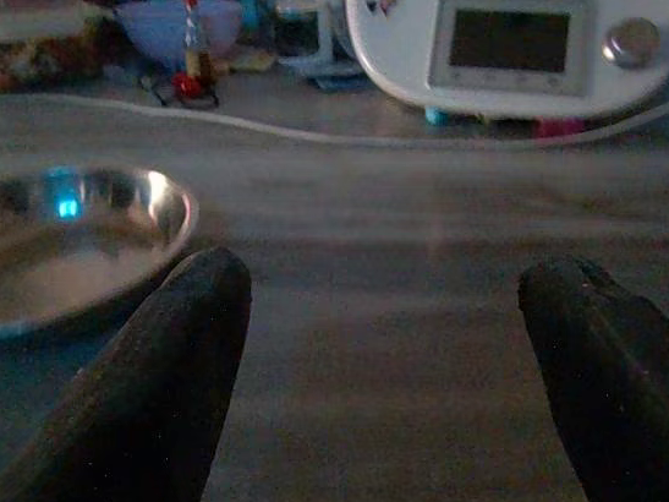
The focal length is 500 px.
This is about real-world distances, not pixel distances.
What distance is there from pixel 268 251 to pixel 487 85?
0.216m

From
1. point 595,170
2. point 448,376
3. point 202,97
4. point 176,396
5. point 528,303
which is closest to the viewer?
point 176,396

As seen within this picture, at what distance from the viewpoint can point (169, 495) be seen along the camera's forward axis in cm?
6.6

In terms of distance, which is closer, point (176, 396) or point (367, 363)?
point (176, 396)

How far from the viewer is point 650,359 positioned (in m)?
0.062

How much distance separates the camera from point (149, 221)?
0.803 ft

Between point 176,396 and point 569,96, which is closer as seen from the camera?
point 176,396

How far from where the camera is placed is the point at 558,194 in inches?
10.53

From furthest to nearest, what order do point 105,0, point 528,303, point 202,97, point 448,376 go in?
point 105,0 > point 202,97 > point 448,376 > point 528,303

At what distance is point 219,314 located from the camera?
81 mm

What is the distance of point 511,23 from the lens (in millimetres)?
340

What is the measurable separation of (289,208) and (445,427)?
5.94 inches

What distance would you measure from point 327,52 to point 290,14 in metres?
0.054

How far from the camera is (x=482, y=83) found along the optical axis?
344mm

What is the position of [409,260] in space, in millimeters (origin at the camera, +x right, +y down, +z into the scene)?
(33, 4, 216)

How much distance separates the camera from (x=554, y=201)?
0.261 m

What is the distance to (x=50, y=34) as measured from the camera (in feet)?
1.479

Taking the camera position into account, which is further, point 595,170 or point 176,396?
point 595,170

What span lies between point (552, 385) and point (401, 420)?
2.65 inches

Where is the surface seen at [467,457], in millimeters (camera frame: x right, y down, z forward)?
(37, 57, 134)

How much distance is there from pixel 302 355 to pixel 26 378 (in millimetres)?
93

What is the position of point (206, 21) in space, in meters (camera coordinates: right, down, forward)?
(-0.128, -0.229, 0.490)

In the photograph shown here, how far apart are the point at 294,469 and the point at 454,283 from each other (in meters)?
0.100
